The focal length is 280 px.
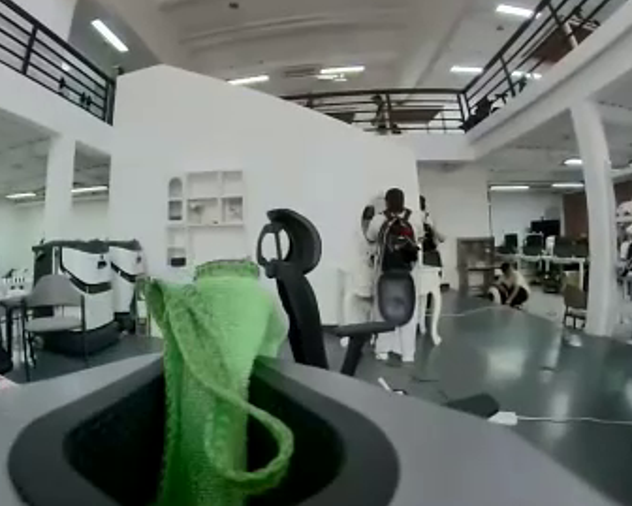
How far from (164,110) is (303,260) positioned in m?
3.589

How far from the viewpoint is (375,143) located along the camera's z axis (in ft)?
10.989

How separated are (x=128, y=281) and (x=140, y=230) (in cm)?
72.9

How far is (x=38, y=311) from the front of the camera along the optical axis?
1738mm

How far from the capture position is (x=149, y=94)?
3.036 m

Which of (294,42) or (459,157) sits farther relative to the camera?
(294,42)

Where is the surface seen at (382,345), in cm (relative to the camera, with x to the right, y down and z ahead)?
(66.5, 87.9, 284.8)

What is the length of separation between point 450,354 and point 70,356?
3.576 m

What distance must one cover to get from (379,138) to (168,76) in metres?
2.903

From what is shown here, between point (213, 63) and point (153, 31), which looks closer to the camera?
point (153, 31)

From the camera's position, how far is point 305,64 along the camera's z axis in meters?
7.142

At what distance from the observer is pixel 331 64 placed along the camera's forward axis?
7.165 metres

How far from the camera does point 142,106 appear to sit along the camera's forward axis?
303.6cm

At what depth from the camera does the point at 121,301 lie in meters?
2.540

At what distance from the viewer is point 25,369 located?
1382 millimetres

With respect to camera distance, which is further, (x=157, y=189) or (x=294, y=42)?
(x=294, y=42)

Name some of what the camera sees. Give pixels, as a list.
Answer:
- green cloth (207,407)

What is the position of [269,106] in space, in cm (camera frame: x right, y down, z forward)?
(-47.2, -177.7, 317.5)
